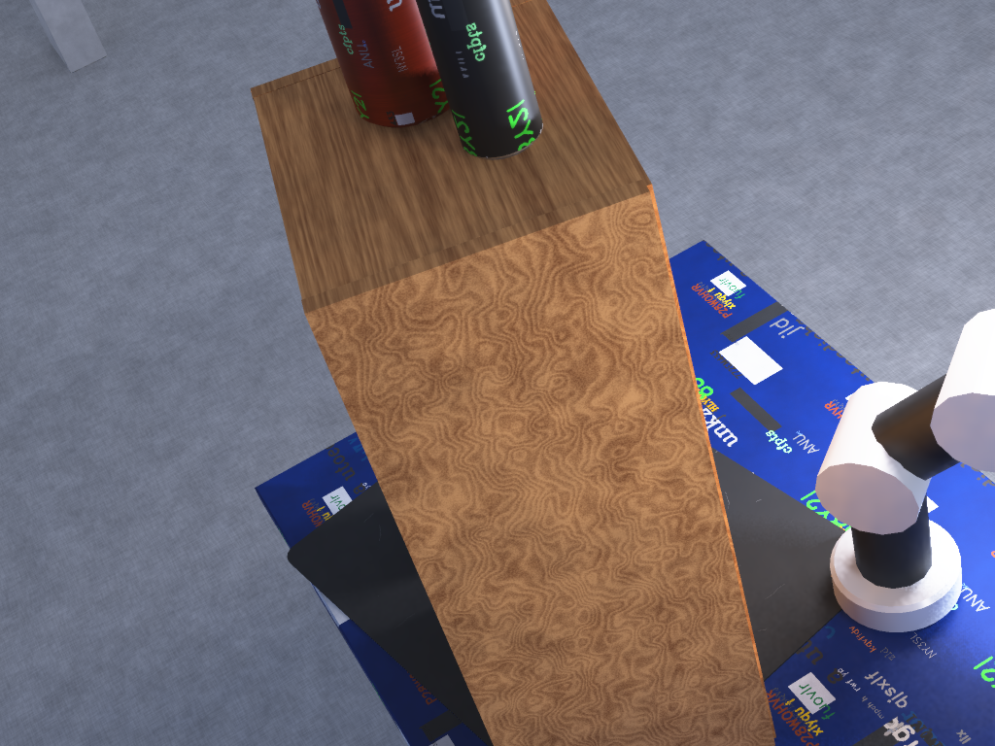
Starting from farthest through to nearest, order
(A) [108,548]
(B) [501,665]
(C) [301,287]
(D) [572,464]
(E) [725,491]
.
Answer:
(A) [108,548] > (E) [725,491] > (B) [501,665] > (D) [572,464] > (C) [301,287]

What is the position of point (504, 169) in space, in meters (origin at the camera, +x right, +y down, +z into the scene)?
(0.004, -0.126, 0.986)

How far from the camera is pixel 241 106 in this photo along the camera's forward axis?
3.68 metres

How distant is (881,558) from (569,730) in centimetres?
30.8

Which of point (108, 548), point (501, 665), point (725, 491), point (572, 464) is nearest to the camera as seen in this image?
point (572, 464)

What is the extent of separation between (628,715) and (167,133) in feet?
8.86

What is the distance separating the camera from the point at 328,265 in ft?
3.15

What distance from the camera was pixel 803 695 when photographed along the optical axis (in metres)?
1.35

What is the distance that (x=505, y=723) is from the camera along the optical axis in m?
1.22

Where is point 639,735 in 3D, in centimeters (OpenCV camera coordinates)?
(11.3, 28.8, 126.8)

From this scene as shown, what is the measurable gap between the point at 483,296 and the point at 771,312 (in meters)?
0.80

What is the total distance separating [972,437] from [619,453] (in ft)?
0.94

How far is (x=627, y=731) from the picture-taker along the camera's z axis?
126.0 centimetres

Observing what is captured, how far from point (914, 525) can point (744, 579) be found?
0.19 meters

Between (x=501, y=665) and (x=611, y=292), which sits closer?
(x=611, y=292)

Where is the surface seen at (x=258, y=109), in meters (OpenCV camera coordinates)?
(-0.166, -0.183, 1.110)

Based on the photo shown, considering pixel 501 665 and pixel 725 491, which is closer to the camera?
pixel 501 665

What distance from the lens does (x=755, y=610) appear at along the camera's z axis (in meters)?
1.42

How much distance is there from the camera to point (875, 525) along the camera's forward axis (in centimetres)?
128.9

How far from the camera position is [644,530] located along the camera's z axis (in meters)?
1.12

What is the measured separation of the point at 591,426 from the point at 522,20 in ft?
0.95

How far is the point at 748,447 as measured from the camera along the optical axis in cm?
156.9

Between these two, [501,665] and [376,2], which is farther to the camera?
[501,665]
